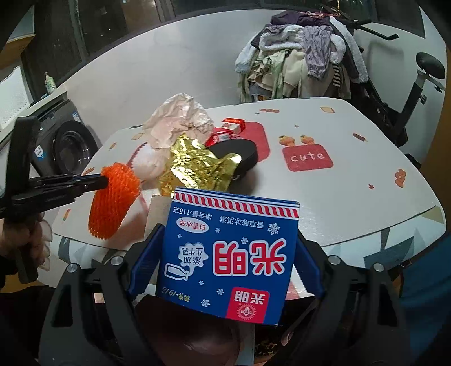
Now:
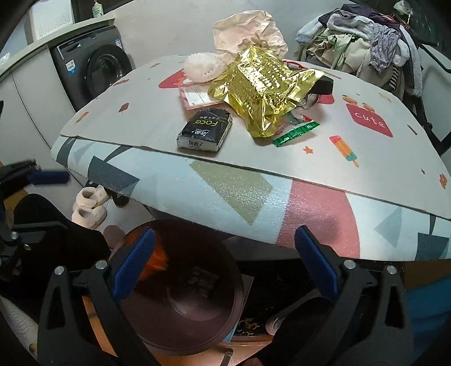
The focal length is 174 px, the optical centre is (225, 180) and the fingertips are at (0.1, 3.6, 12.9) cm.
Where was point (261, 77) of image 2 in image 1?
[192, 175]
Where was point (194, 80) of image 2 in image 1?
[145, 179]
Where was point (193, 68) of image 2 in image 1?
[140, 170]
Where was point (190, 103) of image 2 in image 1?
[147, 204]
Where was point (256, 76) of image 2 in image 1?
[188, 174]
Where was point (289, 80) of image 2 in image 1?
[212, 176]
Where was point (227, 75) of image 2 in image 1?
[167, 176]
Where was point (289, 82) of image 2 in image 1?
[213, 178]
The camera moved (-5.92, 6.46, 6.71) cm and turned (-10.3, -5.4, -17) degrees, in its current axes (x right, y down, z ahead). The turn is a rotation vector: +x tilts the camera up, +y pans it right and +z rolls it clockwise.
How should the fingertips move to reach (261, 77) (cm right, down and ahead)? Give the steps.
Match in image 1: (192, 175)
Lens distortion: too large to triangulate
Depth ≈ 18.0 cm
Right of the camera ≈ 4.3 cm
Down from the camera ≈ -12.4 cm
From the fingertips = (right, down, depth) − fingertips = (4.3, -12.4, 18.0) − (0.1, 3.6, 12.9) = (4.2, -16.0, 5.1) cm
Is that point where the fingertips would close? no
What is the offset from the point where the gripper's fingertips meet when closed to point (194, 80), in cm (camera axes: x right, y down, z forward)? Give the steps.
Match in image 1: (145, 179)
Lens distortion: too large to triangulate
Depth ≈ 24.8 cm
Right of the camera ≈ -5.1 cm
Down from the camera ≈ -16.5 cm
From the fingertips = (right, down, depth) − fingertips = (-5.1, -16.5, 24.8) − (0.1, 3.6, 12.9) = (-5.2, -20.1, 11.9) cm
Is that point where the fingertips would close? no
